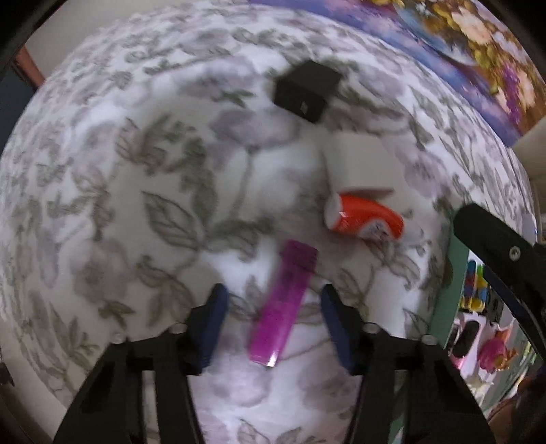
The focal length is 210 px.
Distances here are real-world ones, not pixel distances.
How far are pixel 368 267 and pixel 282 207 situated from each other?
0.237 feet

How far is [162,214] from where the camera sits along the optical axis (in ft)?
0.424

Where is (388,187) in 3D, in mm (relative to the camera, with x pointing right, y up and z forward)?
(74, 30, 116)

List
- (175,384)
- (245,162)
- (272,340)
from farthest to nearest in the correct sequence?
(245,162) > (272,340) > (175,384)

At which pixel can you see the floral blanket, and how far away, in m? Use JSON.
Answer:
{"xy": [137, 205], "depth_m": 0.128}

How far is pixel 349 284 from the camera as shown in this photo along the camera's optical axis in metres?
0.131

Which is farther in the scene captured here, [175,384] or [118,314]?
[118,314]

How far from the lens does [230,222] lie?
0.432ft

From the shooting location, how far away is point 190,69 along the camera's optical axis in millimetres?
136

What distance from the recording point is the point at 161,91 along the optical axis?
5.52 inches

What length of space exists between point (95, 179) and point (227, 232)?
132mm

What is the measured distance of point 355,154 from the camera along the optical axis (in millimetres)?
118

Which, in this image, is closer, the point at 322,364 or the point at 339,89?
the point at 322,364

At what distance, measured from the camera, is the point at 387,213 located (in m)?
0.117

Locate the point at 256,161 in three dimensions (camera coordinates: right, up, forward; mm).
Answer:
(-11, 51, 139)

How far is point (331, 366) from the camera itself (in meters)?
0.122

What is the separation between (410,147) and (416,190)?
43mm

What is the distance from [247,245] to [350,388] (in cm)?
13.3

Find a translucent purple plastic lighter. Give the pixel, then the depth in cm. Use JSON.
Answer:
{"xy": [285, 306], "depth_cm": 11.8}
